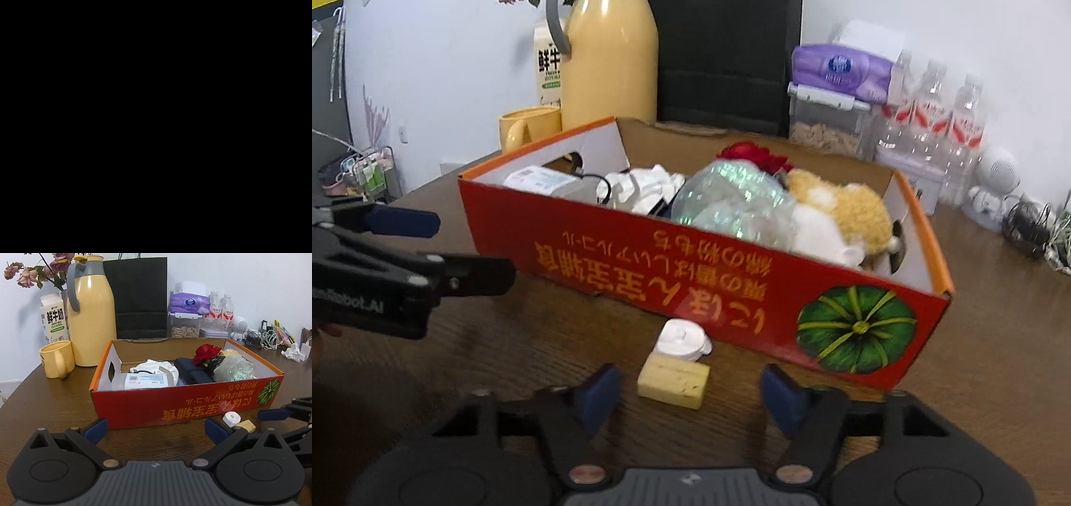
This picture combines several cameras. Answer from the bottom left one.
Q1. Can you tell how far the yellow thermos jug at (x=90, y=312) is from the camera (inches)? Just the number.
A1. 12.9

Q2. closer one? the yellow mug at (x=57, y=359) / the milk carton at (x=54, y=318)
A2. yellow mug

Q3. Under 10 inches from the camera, the red cardboard box at (x=178, y=406)? True or false?
A3. true

Q4. How far into the scene is the black paper bag at (x=141, y=298), counting from the camera (inches)? Just the number.
A4. 18.0

